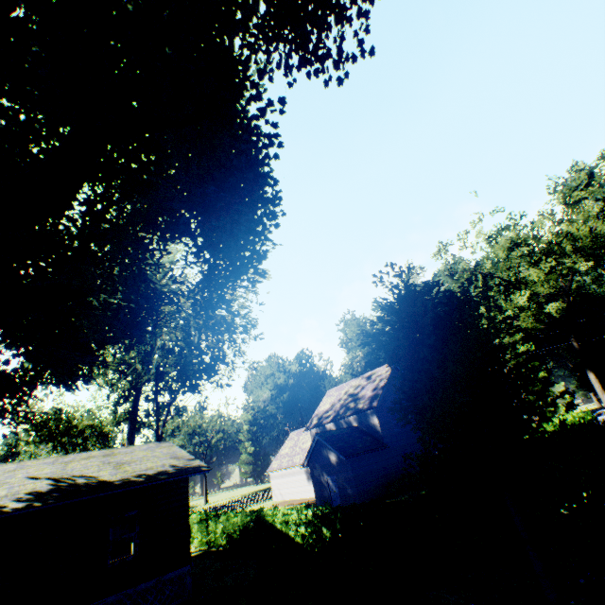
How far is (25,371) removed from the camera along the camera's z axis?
46.8ft

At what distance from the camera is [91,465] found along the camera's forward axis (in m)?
14.2

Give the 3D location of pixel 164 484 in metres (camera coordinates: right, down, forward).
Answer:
(-6.23, 8.18, 13.60)

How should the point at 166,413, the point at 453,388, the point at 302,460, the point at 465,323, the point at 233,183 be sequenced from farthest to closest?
the point at 302,460, the point at 166,413, the point at 233,183, the point at 465,323, the point at 453,388

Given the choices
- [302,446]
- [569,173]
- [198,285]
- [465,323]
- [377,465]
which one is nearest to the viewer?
[465,323]

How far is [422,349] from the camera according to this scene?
9.24 metres

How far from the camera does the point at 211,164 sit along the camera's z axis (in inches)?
415

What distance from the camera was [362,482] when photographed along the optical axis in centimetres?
2414

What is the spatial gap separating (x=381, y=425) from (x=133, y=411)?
71.8ft

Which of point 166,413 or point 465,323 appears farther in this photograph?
point 166,413

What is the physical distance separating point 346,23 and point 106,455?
2044cm

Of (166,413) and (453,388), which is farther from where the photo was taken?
(166,413)

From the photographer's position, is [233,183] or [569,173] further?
[569,173]

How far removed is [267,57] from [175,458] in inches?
669

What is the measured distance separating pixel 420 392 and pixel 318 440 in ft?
68.7

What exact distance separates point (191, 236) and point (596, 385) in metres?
34.5

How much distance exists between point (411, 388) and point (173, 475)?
35.0ft

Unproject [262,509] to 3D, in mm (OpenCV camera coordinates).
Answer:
(-2393, 12301, 18016)

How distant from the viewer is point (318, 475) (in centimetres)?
2678

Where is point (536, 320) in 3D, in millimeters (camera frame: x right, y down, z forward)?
(22260, 1754, 28781)

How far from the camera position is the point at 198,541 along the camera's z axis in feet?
73.0

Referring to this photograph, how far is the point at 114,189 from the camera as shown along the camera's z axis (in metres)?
13.2

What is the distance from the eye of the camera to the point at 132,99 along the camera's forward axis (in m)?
7.25
